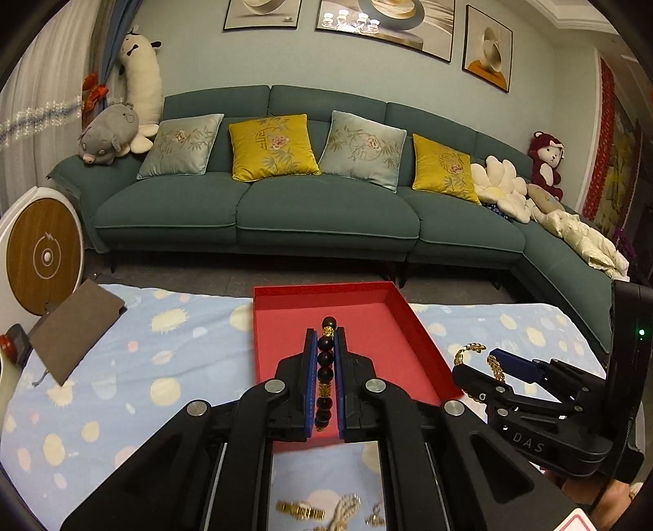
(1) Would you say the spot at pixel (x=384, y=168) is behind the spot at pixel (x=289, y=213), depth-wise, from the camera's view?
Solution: Yes
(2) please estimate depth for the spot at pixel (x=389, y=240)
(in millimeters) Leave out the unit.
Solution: 933
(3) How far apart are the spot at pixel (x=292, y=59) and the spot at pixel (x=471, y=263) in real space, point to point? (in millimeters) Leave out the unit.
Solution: 1542
